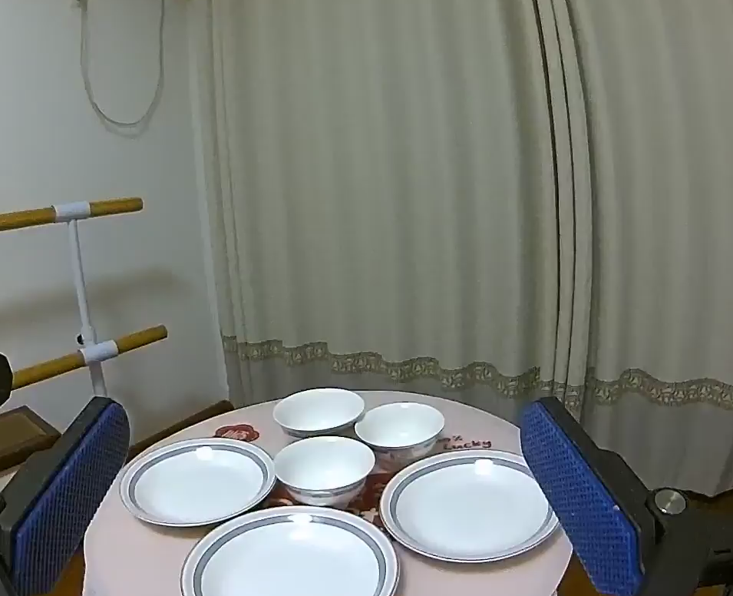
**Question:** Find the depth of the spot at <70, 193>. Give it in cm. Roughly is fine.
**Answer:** 138 centimeters

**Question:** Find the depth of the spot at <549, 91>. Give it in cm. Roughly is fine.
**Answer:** 106 centimeters

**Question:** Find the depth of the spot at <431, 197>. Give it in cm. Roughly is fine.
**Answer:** 135 centimeters

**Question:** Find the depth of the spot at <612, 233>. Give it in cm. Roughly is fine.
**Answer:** 106 centimeters

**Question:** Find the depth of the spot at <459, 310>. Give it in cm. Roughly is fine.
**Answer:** 137 centimeters

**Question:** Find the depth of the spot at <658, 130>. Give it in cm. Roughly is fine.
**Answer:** 95 centimeters

